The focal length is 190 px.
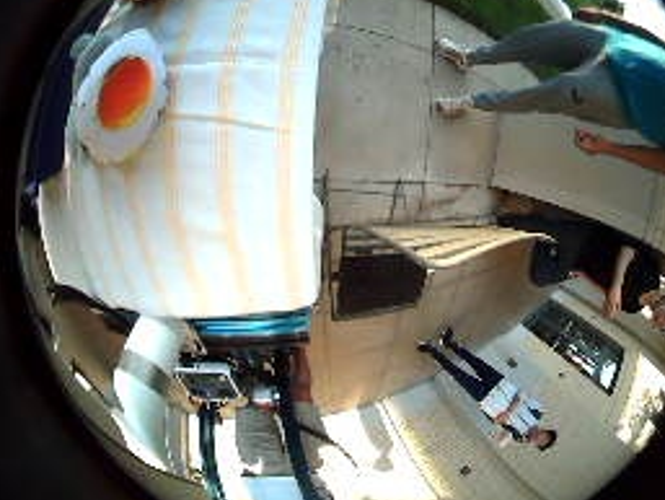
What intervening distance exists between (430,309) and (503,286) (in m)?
1.260

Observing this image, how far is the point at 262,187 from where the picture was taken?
196mm

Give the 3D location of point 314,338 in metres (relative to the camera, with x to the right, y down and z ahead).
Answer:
(-0.147, 0.654, 1.448)

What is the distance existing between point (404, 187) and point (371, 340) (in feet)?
4.191

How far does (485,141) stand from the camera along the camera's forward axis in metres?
0.944

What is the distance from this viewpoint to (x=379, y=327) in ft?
5.089

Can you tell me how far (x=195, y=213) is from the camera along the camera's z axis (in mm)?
194

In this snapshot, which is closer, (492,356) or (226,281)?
(226,281)

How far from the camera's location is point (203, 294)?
0.241 m

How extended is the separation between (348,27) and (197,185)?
1.048m

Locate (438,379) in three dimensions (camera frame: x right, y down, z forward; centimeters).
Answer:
(150.1, 211.1, 252.0)

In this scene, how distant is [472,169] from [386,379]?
2.412 m

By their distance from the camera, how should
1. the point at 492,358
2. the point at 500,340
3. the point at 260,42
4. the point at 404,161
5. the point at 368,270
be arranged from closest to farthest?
the point at 260,42
the point at 368,270
the point at 404,161
the point at 492,358
the point at 500,340

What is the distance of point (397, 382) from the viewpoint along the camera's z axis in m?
2.278

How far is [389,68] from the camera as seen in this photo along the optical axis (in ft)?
2.211

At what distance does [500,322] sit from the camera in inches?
96.93

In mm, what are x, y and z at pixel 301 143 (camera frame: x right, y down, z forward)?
(-36, -106, 182)

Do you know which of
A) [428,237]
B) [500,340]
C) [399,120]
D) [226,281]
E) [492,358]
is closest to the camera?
[226,281]

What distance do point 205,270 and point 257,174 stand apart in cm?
13.5

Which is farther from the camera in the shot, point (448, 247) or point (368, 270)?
point (368, 270)

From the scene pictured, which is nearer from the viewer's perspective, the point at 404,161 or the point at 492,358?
the point at 404,161

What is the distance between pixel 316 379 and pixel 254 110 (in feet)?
7.025

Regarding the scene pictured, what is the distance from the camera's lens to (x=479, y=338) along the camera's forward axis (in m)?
2.415
